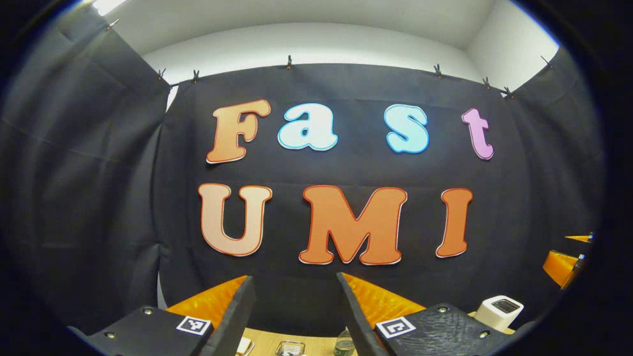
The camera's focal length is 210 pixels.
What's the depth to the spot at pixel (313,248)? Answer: 60.4 cm.
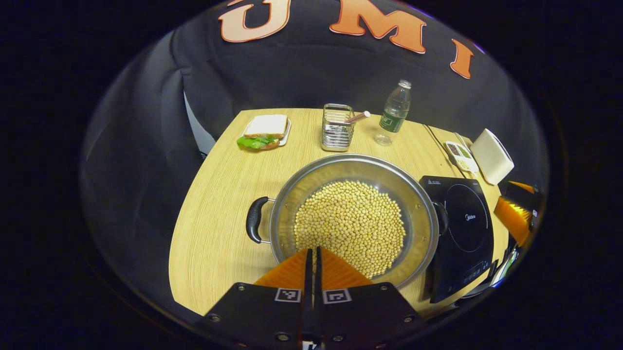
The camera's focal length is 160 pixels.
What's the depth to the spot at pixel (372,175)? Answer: 30.1 cm.
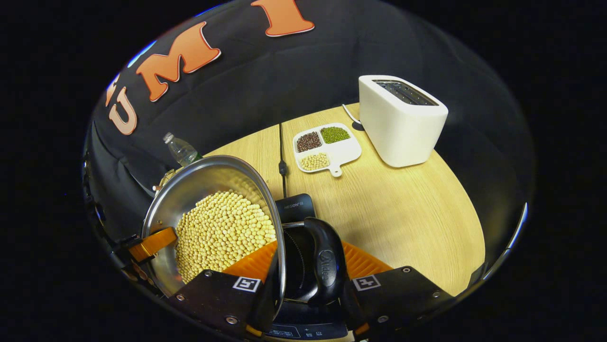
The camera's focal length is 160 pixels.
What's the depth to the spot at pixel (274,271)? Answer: 7.9 cm.
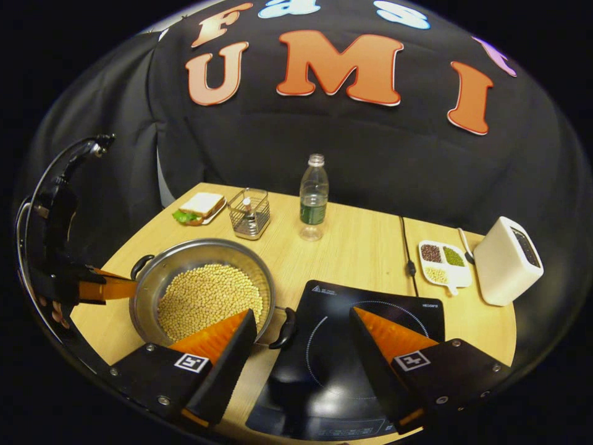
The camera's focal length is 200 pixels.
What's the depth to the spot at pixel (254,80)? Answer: 44.1 cm.
